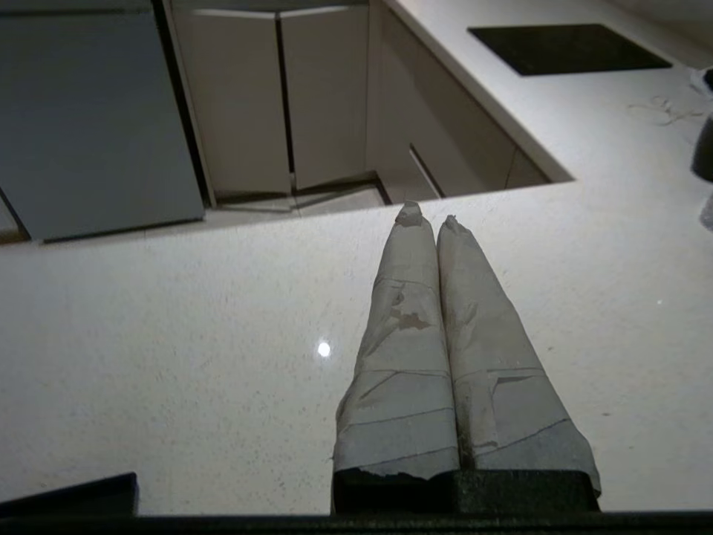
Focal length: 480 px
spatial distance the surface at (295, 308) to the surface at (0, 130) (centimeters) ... 140.9
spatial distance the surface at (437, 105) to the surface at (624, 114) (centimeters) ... 52.9
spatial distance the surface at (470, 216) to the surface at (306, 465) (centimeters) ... 39.9
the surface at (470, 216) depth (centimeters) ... 65.5
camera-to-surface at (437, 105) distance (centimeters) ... 130.3
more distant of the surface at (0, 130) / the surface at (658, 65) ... surface at (0, 130)
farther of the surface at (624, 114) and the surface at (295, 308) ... surface at (624, 114)
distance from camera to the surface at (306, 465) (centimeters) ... 40.9
